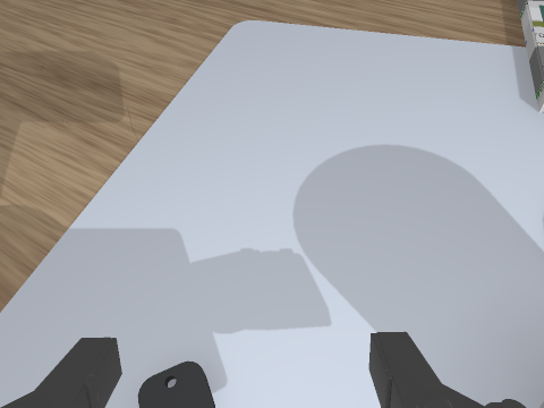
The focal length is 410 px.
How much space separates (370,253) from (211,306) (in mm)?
70

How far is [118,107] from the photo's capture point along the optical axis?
0.262 meters

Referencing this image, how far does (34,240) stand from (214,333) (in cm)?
10.4

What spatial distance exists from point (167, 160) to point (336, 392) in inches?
5.69

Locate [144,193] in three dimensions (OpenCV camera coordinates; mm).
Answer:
(-65, -5, 209)

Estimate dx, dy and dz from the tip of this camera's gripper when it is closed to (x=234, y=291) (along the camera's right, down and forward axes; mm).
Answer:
(-8, -5, 56)

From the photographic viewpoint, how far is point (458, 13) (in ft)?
1.009

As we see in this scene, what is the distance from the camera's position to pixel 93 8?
36.0cm

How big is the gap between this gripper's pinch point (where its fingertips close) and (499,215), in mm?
135

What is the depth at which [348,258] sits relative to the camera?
0.573 ft

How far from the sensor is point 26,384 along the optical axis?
15.1cm

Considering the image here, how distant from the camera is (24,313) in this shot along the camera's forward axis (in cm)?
17.0

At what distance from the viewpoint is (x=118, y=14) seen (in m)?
0.349

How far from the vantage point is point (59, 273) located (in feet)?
0.594

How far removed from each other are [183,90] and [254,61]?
0.054m

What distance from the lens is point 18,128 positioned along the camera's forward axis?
0.255 meters

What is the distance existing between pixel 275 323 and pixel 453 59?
0.211 metres

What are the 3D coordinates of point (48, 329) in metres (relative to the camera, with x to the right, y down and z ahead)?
(-0.089, 0.050, 0.164)

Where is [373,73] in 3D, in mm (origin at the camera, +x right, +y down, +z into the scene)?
(65, -84, 262)

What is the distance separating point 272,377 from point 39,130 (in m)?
0.207
